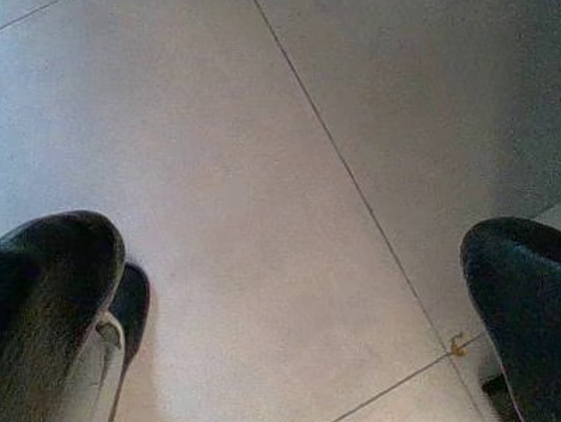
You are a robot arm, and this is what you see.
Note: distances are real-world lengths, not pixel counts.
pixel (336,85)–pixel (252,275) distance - 23.8 cm
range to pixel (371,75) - 65.2 cm
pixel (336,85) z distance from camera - 64.8 cm
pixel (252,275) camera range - 64.3 cm
